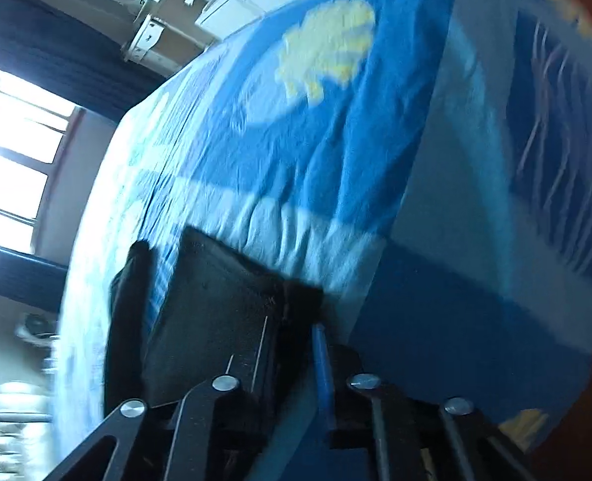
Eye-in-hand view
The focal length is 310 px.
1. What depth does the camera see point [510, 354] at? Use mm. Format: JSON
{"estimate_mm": 73}
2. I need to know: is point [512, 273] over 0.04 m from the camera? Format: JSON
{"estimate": true}
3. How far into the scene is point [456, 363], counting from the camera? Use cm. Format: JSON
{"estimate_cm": 8.5}
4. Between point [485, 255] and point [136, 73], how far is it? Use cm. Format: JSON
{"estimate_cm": 326.8}
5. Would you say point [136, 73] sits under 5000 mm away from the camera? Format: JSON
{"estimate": true}
